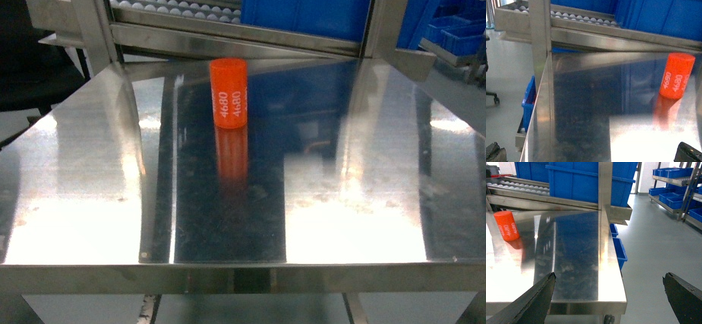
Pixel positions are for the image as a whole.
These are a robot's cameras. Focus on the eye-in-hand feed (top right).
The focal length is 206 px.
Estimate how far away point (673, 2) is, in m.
0.71
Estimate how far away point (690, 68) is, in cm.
38.7
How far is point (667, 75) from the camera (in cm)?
40.8
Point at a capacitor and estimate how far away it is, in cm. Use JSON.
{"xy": [677, 75], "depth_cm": 39.4}
